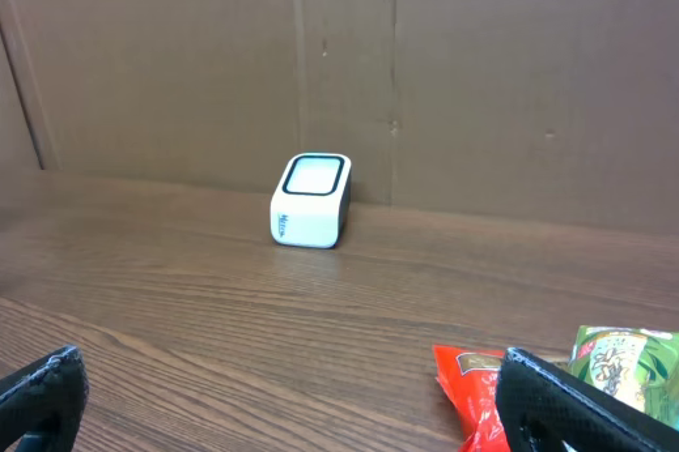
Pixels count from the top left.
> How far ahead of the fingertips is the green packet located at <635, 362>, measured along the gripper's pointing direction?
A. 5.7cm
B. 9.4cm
B
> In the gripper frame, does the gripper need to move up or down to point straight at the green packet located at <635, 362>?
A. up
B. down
B
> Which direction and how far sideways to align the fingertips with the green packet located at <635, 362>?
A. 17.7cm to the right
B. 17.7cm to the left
A
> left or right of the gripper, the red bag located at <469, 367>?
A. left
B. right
B
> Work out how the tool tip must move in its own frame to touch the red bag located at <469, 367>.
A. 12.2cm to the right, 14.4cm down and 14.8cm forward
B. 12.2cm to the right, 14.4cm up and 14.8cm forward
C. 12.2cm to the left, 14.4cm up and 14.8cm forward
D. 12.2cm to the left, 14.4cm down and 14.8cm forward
A
